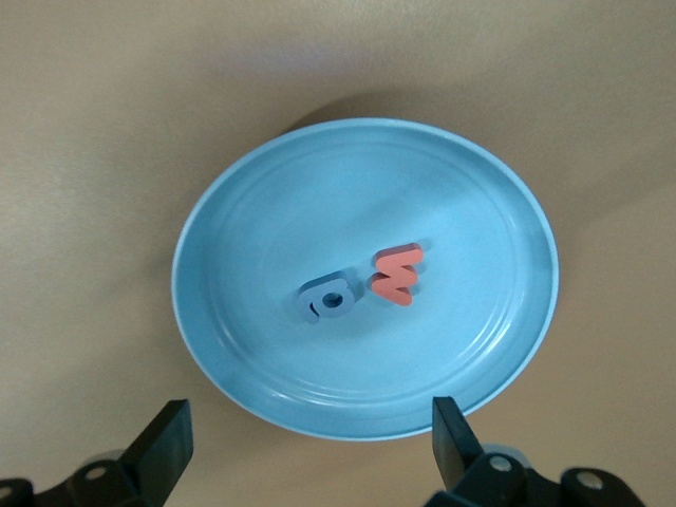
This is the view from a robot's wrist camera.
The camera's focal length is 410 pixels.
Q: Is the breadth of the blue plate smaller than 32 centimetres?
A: yep
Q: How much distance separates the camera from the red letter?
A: 21.9 centimetres
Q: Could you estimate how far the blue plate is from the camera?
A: 19.5 centimetres
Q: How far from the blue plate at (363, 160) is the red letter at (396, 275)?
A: 6.4 centimetres
